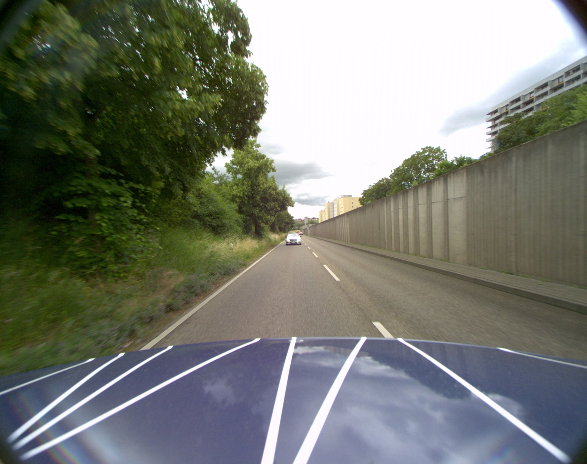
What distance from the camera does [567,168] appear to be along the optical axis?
4.22 meters

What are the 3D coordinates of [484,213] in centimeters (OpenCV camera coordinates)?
(566, -62, 613)

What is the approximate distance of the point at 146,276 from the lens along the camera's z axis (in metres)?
5.28

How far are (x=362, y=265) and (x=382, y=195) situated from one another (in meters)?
72.1

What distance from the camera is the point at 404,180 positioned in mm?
59000

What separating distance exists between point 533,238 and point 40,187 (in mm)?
12233

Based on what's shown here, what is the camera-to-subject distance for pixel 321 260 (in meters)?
11.8

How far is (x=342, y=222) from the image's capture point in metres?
24.8

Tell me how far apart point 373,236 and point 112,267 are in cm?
1440

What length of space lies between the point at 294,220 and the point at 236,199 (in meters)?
43.8

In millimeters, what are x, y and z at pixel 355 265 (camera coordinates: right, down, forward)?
(2888, 1473, 9728)

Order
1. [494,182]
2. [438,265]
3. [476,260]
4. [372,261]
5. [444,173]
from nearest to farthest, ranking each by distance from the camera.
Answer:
[494,182]
[476,260]
[438,265]
[372,261]
[444,173]

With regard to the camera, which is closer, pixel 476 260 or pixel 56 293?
pixel 56 293

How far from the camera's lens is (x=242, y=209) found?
840 inches

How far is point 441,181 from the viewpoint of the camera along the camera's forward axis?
7809mm

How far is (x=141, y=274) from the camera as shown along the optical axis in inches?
205

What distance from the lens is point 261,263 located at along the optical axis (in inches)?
441

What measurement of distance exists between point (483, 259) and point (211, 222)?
12819mm

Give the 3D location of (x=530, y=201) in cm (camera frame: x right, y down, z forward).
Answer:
(565, -79, 493)

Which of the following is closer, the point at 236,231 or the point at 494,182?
the point at 494,182

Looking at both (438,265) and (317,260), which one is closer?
(438,265)

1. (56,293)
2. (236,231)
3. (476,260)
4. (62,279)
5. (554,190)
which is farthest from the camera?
(236,231)

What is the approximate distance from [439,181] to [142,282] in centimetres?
1037
